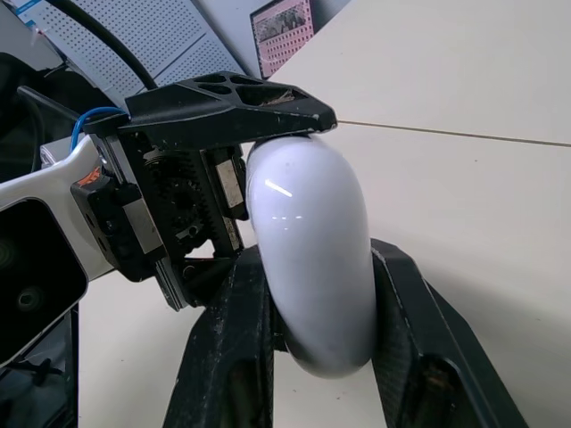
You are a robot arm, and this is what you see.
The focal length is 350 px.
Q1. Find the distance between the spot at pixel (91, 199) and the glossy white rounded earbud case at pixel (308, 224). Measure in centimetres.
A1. around 8.9 centimetres

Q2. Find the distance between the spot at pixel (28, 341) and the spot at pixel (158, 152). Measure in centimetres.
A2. around 7.8 centimetres

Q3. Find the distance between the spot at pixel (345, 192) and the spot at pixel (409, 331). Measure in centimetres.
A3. around 2.6 centimetres

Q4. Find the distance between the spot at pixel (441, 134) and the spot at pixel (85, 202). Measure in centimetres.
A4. around 24.9 centimetres

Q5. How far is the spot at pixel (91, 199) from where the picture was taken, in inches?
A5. around 4.6 inches

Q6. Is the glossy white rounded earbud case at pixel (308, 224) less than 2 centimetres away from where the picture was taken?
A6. no

